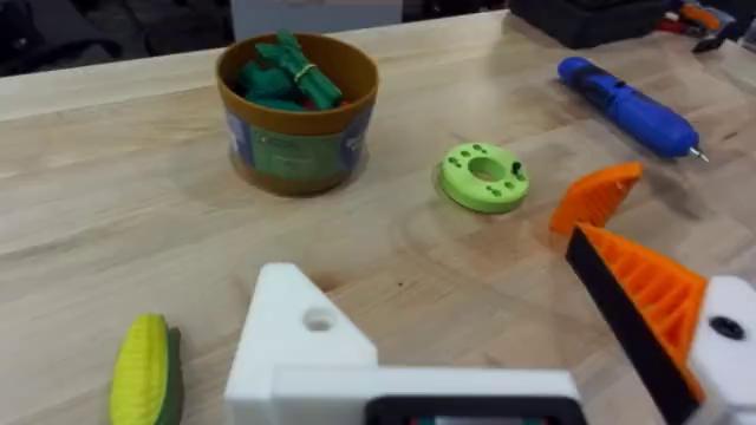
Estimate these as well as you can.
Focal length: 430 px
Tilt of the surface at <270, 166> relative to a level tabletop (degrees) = 83°
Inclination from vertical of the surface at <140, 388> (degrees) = 84°
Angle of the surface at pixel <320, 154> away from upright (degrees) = 6°
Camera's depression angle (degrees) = 46°
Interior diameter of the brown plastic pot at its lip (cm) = 12.6 centimeters
